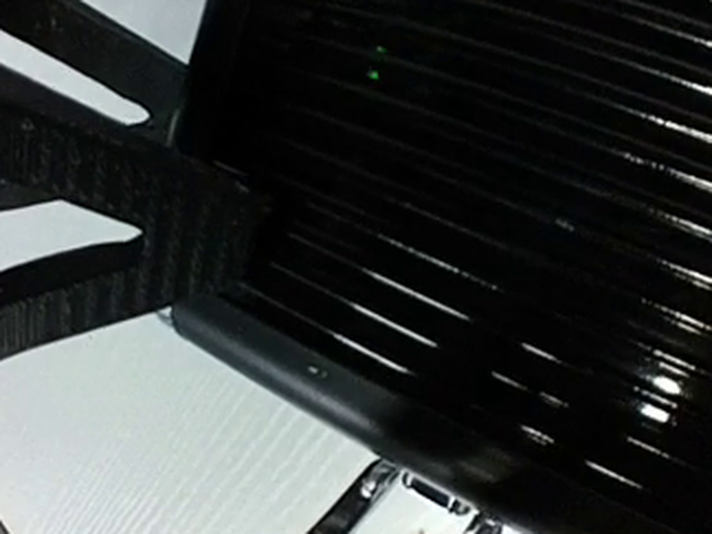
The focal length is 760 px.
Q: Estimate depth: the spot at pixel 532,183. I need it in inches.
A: 3.7 inches.
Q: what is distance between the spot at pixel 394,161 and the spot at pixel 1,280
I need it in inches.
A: 2.3 inches.
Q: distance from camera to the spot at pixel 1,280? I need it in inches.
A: 3.9 inches.
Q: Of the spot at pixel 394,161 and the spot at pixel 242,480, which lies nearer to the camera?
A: The spot at pixel 394,161.
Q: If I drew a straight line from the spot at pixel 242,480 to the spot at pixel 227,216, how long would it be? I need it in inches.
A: 4.6 inches.
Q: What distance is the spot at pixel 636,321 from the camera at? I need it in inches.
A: 3.6 inches.
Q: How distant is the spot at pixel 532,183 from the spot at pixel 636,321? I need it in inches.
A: 0.9 inches.
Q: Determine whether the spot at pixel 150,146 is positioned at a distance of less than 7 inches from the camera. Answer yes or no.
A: Yes.
